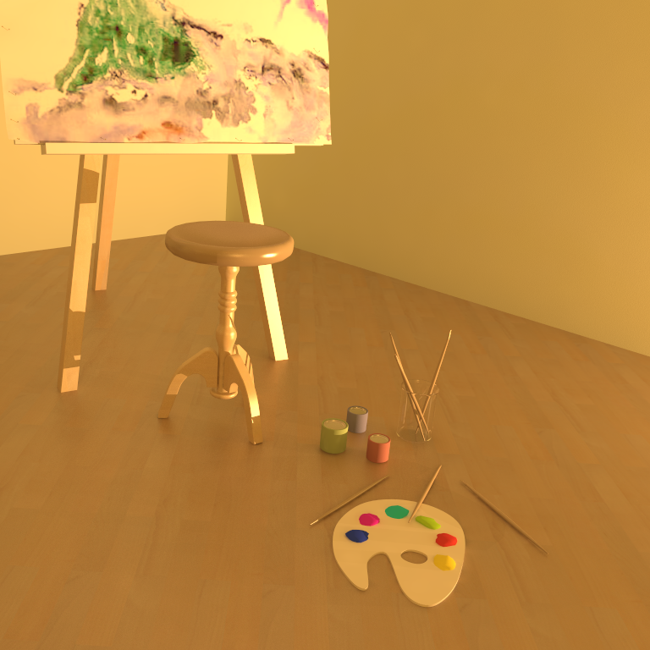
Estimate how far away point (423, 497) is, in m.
1.870
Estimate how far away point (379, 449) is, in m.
1.994
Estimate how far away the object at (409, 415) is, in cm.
213.9
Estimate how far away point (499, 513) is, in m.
1.801
